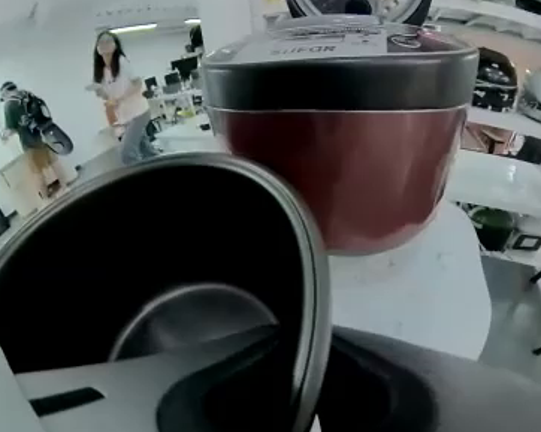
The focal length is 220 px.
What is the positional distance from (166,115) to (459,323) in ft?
22.648

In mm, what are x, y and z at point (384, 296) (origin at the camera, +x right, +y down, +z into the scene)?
(118, 86, 211)

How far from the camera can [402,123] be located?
103mm

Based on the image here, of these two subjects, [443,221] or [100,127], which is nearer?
[443,221]

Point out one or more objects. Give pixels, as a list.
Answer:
- maroon cooker (335, 147)

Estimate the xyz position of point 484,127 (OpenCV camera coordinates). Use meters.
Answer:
(1.804, -0.770, 1.351)

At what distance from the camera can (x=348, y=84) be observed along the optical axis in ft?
0.310

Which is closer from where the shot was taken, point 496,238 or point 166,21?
point 496,238

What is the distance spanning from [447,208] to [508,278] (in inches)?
48.03

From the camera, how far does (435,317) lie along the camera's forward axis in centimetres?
18.0

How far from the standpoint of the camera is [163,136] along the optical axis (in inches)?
74.79

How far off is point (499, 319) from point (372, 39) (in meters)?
1.351

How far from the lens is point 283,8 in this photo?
2.567ft

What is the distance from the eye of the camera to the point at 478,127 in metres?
1.377

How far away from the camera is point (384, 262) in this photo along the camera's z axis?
242mm

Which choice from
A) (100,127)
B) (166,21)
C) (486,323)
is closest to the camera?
(486,323)

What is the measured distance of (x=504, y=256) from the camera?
101.6 centimetres

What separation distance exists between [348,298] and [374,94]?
0.197m
